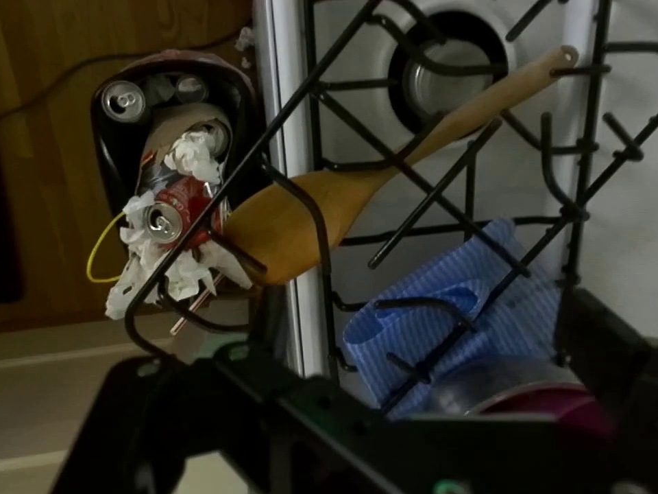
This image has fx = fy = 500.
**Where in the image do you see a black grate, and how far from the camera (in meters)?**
(591, 110), 0.408 metres

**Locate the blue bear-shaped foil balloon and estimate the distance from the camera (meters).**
not found

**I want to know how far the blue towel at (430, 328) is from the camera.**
0.405 metres

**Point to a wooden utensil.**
(351, 195)

